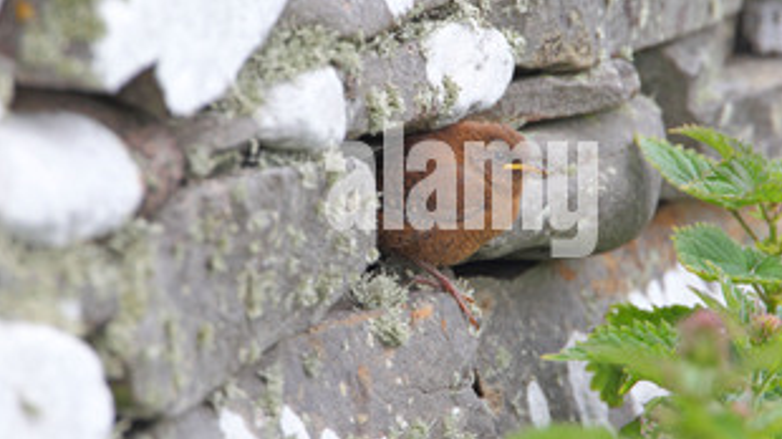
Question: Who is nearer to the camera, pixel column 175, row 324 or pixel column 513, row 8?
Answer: pixel column 175, row 324

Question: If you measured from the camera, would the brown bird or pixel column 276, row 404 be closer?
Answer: pixel column 276, row 404

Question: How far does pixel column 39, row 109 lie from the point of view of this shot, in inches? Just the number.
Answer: 24.6

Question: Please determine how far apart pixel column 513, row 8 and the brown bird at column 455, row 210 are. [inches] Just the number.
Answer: 4.6

